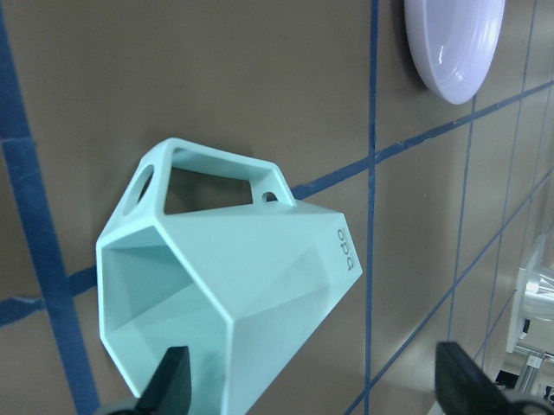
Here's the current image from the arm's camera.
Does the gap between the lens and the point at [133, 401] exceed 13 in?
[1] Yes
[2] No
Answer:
[2]
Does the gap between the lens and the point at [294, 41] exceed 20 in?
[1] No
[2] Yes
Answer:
[1]
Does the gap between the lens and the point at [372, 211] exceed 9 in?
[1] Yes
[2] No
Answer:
[1]
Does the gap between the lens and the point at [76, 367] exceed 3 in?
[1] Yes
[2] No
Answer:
[1]
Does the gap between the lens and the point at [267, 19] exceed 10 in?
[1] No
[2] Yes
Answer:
[1]
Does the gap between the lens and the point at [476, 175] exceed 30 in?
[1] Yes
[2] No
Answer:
[2]
